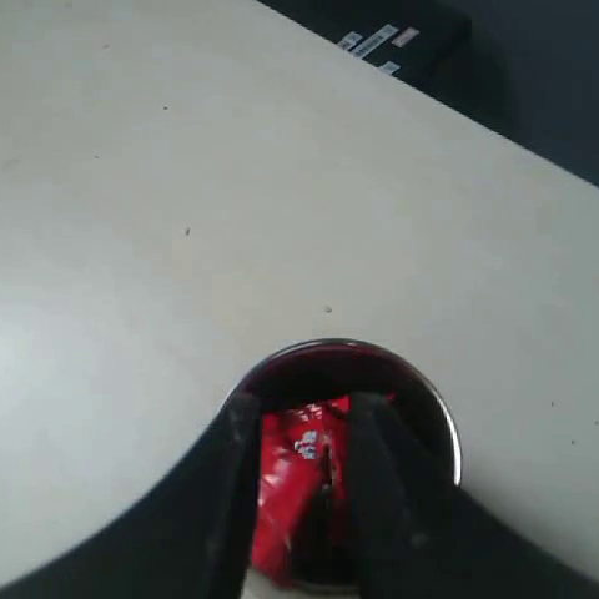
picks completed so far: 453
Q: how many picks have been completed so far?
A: 453 picks have been completed so far.
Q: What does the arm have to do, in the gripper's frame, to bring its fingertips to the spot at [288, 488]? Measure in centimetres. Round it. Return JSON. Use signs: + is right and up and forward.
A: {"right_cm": 0, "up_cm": -3, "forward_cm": 2}
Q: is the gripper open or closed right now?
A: the gripper looks open, with a gap between its two dark fingers.
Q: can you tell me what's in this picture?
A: a dark gripper is reaching over a round, metal-rimmed container with a shiny red packet inside, on a pale surface with a black object bearing labels near the far edge.
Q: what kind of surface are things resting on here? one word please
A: table
